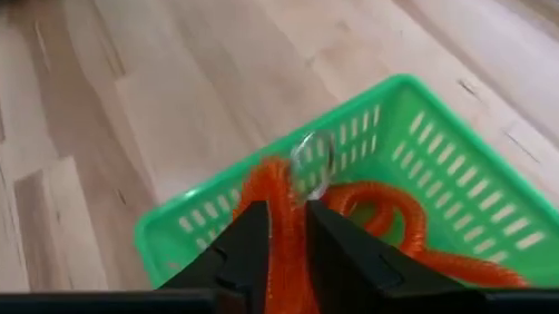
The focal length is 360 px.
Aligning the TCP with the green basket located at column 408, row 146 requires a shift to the right.
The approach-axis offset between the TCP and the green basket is 88 mm.
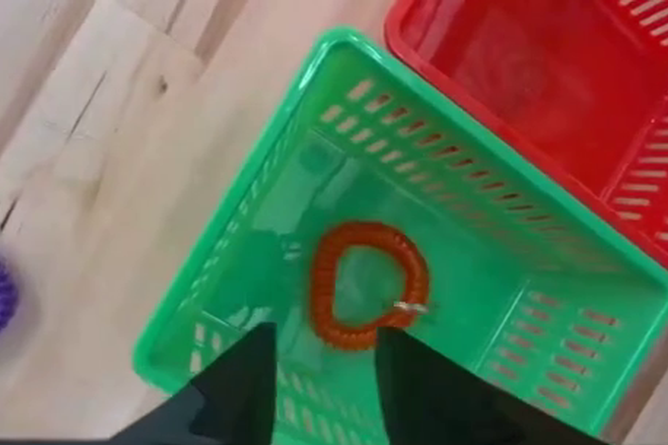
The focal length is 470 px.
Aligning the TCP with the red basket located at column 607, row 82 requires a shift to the right.
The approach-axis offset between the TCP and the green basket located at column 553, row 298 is 86 mm.
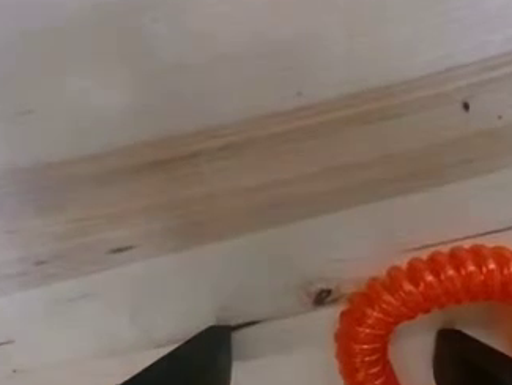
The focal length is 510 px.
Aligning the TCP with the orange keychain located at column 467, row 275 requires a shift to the right.
